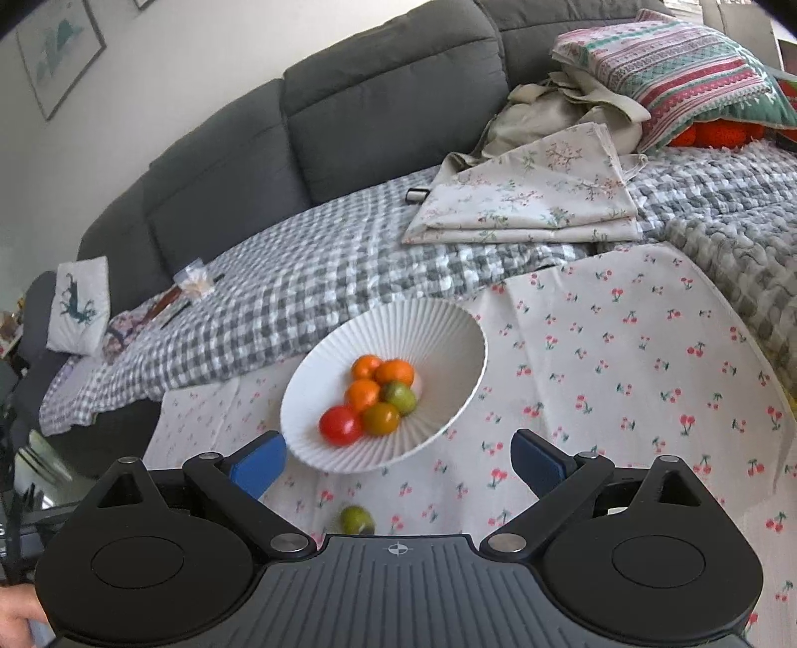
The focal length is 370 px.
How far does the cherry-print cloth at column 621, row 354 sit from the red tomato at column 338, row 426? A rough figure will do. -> 10 inches
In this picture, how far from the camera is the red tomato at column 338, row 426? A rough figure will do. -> 12 inches
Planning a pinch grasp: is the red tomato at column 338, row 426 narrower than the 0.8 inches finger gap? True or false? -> false
